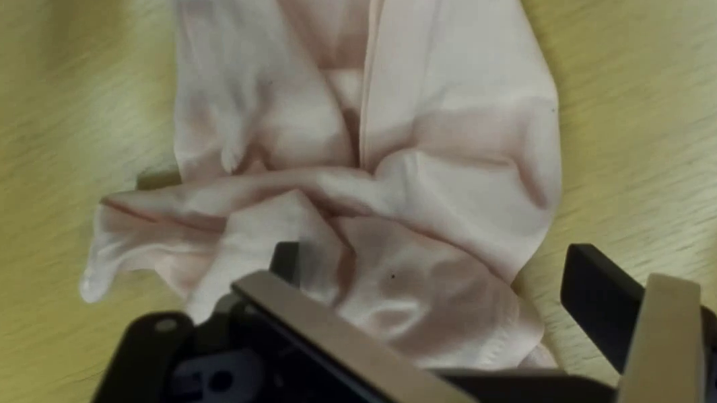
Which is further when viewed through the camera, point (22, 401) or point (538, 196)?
point (22, 401)

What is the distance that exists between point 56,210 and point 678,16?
0.259 metres

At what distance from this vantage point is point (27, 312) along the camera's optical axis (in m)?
0.251

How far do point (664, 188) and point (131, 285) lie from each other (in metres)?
0.233

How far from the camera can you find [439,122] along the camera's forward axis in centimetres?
18.0

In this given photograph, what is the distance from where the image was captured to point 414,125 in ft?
0.597

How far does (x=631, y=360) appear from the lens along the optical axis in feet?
0.303

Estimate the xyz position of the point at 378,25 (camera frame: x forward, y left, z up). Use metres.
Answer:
(0.169, -0.007, 0.061)

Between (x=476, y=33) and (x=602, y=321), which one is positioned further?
(x=476, y=33)

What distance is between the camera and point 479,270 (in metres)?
0.187

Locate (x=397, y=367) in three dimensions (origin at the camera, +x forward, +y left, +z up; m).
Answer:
(0.088, -0.007, -0.029)

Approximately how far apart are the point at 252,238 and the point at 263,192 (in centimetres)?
1.9

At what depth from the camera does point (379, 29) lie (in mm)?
169

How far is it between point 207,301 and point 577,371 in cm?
16.3

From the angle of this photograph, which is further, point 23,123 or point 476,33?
point 23,123

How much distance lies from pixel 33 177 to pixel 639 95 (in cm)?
25.0

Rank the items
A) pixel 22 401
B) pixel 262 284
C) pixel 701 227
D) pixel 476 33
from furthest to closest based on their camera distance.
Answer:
pixel 22 401, pixel 701 227, pixel 476 33, pixel 262 284

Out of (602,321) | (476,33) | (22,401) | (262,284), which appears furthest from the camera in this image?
(22,401)

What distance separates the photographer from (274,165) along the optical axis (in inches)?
7.60

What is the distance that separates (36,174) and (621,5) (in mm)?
243

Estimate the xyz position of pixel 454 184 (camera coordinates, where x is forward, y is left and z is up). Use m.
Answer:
(0.179, -0.035, 0.006)

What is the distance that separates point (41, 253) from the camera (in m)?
0.235

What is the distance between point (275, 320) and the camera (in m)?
0.106
